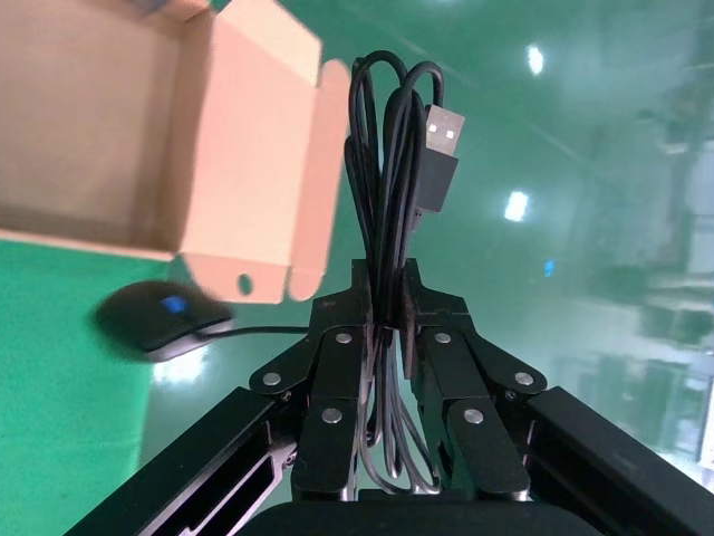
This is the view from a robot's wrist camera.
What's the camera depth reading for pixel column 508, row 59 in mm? 980 mm
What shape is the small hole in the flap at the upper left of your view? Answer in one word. Oval
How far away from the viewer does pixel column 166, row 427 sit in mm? 514 mm
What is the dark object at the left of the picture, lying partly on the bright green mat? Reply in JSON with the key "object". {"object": "computer mouse"}
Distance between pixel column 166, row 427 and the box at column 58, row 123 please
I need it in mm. 315 mm
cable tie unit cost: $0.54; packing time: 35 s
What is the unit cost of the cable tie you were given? The cable tie's unit cost is $0.54.
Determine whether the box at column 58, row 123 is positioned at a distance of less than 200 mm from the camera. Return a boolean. false
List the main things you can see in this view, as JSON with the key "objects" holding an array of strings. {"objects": ["cardboard box", "computer mouse", "bundled cable", "USB plug", "gripper", "green mat", "green surface"]}
